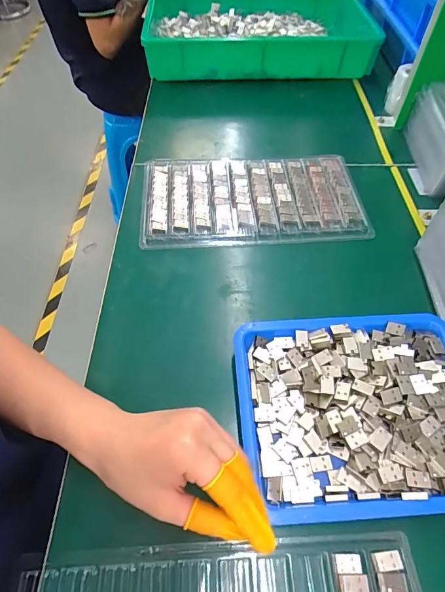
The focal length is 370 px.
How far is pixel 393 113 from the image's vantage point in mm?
623

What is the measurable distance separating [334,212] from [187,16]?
621 millimetres

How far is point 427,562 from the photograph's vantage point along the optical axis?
0.28 meters

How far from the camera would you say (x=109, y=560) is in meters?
0.27

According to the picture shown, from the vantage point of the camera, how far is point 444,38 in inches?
20.79

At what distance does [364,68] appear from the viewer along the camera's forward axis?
0.70 metres

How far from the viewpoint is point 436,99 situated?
545 mm

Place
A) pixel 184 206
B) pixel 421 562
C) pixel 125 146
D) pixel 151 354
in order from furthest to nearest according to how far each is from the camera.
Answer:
pixel 125 146 > pixel 184 206 > pixel 151 354 > pixel 421 562

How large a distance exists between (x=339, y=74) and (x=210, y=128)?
289mm

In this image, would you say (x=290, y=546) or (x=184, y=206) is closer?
(x=290, y=546)

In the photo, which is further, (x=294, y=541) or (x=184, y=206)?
(x=184, y=206)

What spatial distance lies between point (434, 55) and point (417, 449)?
22.51 inches

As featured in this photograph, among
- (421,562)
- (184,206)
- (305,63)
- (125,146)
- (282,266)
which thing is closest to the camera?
(421,562)

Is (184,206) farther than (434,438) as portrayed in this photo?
Yes

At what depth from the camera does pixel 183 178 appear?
529 mm

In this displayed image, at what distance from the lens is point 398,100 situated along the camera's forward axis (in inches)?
23.89

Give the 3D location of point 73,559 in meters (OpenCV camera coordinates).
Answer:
(-0.111, 0.196, 0.273)

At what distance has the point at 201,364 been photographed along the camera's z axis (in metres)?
0.38

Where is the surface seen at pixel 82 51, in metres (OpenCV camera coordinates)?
(-0.397, -0.692, 1.037)

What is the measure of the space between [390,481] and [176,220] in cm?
36.7

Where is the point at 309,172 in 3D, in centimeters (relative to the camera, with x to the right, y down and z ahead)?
(12.7, -18.0, 53.3)

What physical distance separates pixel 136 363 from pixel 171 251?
0.495 ft

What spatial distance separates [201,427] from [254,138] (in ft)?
1.96
